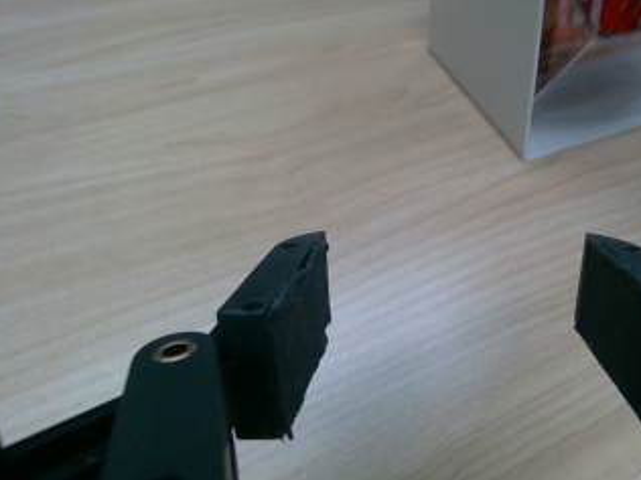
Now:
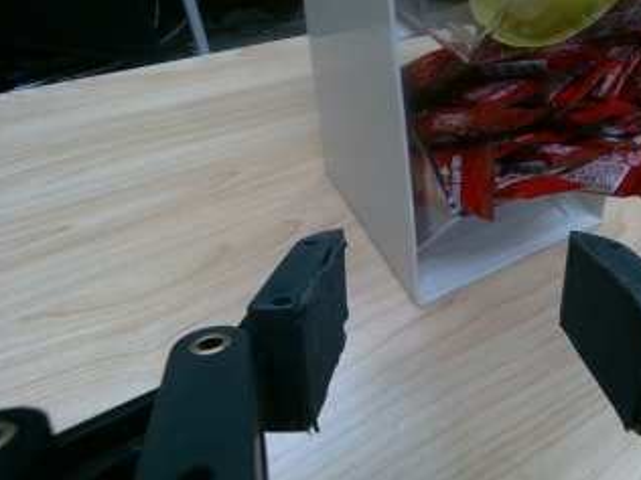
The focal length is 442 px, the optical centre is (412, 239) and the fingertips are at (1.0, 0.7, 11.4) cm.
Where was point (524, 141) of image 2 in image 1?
out of view
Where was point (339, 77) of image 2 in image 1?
out of view
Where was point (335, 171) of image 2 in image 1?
[439, 46]
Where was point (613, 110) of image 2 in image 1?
out of view
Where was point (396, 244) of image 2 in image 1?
[505, 106]
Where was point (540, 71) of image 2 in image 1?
out of view
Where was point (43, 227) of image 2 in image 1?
[173, 79]
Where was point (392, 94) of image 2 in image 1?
out of view
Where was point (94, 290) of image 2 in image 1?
[224, 128]
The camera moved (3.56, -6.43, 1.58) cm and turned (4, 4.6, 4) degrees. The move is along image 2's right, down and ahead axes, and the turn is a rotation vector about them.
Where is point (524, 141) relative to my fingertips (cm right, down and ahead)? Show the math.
Same point in image 1: out of view, so can't triangulate
Depth: about 16.5 cm
Right of the camera = (x - centre x) * depth / focal length = (524 - 412) * 16.5 / 442 = 4.2 cm
Down from the camera = (y - centre y) * depth / focal length = (141 - 239) * 16.5 / 442 = -3.7 cm
From the fingertips = (right, down, depth) - fingertips = (4.2, -3.7, 16.5) - (1.0, 0.7, 11.4) = (3.2, -4.4, 5.1) cm
Would closing now pinch that exact spot? no
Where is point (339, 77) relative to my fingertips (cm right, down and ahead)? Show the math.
Same point in image 1: out of view, so can't triangulate
Depth: about 21.2 cm
Right of the camera = (x - centre x) * depth / focal length = (339 - 412) * 21.2 / 442 = -3.5 cm
Down from the camera = (y - centre y) * depth / focal length = (77 - 239) * 21.2 / 442 = -7.8 cm
From the fingertips = (right, down, depth) - fingertips = (-3.5, -7.8, 21.2) - (1.0, 0.7, 11.4) = (-4.5, -8.5, 9.8) cm
Would closing now pinch that exact spot? no
